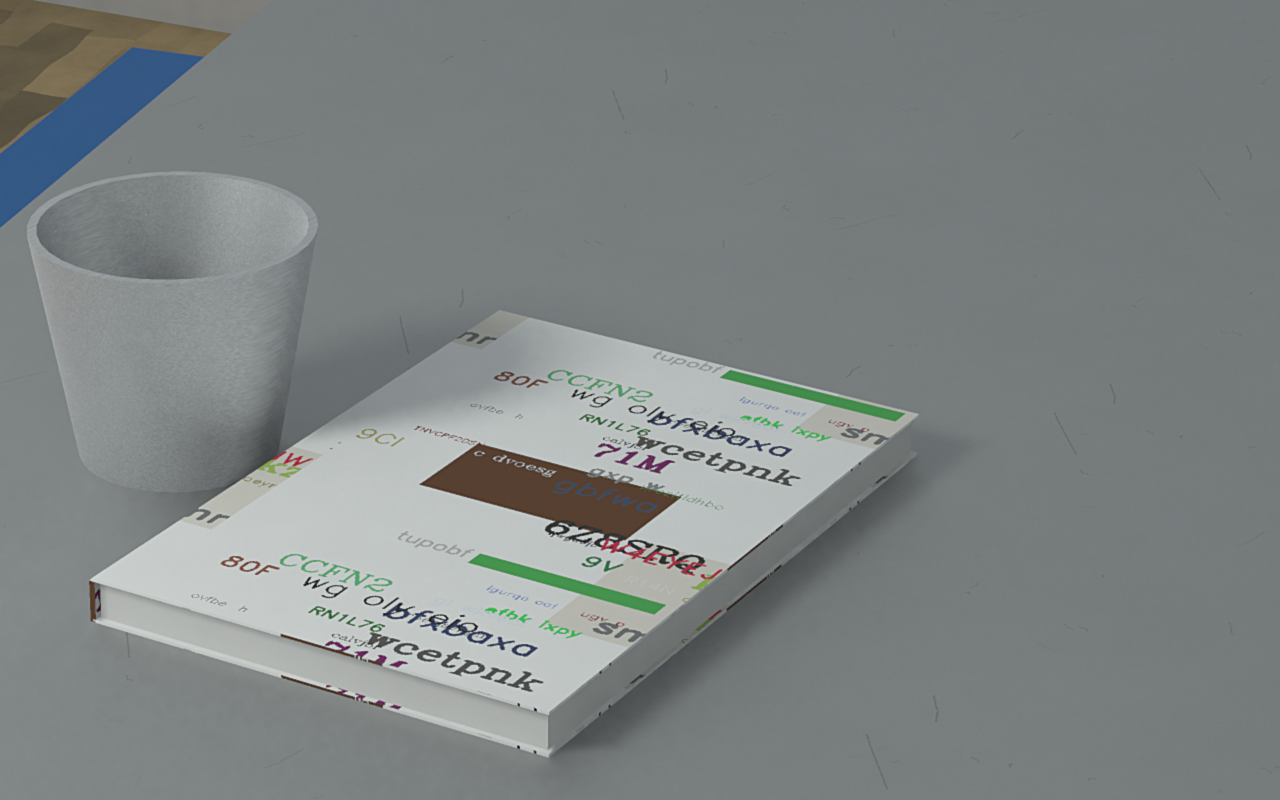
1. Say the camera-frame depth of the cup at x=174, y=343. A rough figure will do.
1.4 m.
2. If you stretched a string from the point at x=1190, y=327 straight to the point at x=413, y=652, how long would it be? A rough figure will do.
0.4 m.
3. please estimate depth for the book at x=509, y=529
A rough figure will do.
1.4 m.
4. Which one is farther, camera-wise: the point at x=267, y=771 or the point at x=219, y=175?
The point at x=219, y=175.
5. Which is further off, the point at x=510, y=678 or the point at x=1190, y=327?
The point at x=1190, y=327.
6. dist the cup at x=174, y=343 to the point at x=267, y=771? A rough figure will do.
0.2 m.
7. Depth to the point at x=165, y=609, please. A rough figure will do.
1.4 m.
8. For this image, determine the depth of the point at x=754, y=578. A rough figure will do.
1.4 m.
